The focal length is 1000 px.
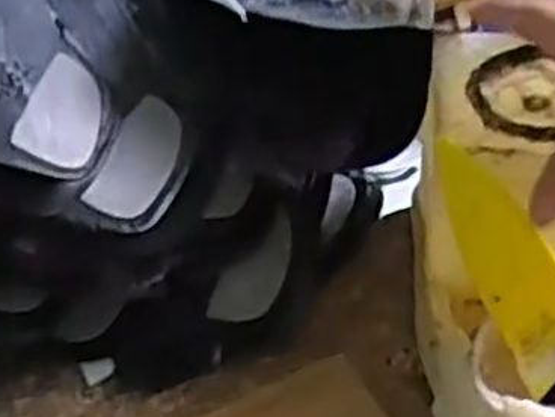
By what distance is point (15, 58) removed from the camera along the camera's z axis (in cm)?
47.2

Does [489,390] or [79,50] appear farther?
[79,50]

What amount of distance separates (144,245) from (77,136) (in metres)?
0.062

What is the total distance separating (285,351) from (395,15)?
0.989 ft

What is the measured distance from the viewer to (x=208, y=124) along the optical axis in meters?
0.516

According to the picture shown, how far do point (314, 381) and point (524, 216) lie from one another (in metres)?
0.134

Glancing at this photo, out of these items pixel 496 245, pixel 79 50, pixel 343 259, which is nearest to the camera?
pixel 496 245

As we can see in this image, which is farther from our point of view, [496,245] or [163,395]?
[163,395]

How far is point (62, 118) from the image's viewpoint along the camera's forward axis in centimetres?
46.7

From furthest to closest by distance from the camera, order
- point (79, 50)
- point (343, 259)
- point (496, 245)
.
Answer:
point (343, 259), point (79, 50), point (496, 245)

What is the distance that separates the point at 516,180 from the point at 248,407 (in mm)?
167

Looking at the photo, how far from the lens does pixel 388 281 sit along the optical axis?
566 mm

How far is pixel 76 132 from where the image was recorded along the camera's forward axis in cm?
46.7

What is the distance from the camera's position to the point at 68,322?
0.522 m

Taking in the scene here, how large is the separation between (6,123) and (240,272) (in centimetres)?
14.6

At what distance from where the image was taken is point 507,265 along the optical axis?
44.8 centimetres

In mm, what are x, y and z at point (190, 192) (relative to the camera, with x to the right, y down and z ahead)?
(-44, -8, 507)

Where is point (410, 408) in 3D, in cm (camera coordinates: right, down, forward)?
(6.7, 10.1, 50.1)

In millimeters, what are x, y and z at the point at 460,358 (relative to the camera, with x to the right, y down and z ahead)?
(87, 71, 471)

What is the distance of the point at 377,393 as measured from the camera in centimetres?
51.2

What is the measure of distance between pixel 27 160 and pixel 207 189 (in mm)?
102

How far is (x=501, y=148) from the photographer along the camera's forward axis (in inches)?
18.02

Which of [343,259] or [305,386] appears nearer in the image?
[305,386]
